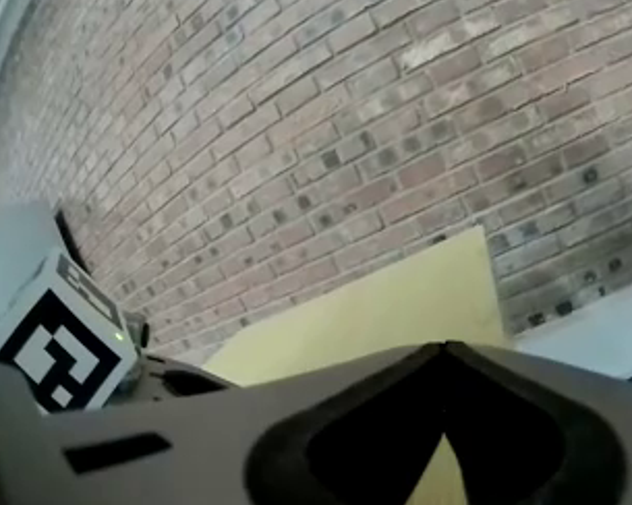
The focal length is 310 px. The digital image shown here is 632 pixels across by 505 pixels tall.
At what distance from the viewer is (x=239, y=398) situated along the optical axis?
8.8 cm

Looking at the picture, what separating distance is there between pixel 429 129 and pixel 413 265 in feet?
1.05

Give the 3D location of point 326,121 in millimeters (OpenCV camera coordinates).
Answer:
(11, -303, 705)

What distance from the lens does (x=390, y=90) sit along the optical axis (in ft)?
2.01

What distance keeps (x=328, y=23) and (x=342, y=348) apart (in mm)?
670

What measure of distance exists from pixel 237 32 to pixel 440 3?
1.706ft

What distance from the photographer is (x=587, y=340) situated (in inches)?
23.19

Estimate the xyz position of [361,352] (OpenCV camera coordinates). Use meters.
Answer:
(0.045, 0.110, 0.344)

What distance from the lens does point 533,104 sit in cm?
48.2

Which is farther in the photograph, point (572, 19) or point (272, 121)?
point (272, 121)

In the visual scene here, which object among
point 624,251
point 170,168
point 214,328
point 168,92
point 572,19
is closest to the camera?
point 572,19

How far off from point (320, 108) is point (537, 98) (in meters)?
0.50

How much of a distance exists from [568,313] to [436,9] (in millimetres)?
811

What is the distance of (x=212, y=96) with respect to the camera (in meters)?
0.82

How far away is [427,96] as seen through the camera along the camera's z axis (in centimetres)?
58.0

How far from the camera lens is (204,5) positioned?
2.438ft

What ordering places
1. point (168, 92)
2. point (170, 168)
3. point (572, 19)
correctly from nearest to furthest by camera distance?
1. point (572, 19)
2. point (168, 92)
3. point (170, 168)

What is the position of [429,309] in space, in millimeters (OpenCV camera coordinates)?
(120, 66, 331)

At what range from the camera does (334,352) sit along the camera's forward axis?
1.265 feet

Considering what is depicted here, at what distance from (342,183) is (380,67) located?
0.28 m

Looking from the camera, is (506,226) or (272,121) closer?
(506,226)

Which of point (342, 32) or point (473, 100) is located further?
point (342, 32)

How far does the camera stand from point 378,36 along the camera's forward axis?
57.8cm
